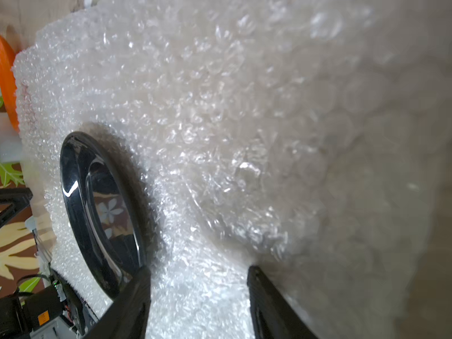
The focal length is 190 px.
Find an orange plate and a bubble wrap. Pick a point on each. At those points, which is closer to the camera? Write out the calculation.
Orange plate: at (4, 54), depth ≈ 29.4 cm
Bubble wrap: at (273, 115), depth ≈ 7.4 cm
Compare the depths: 7.4 < 29.4
Answer: bubble wrap
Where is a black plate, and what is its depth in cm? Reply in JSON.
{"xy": [102, 217], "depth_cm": 19.7}
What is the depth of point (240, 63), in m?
0.077
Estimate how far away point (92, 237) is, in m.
0.221
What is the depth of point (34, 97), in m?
0.249
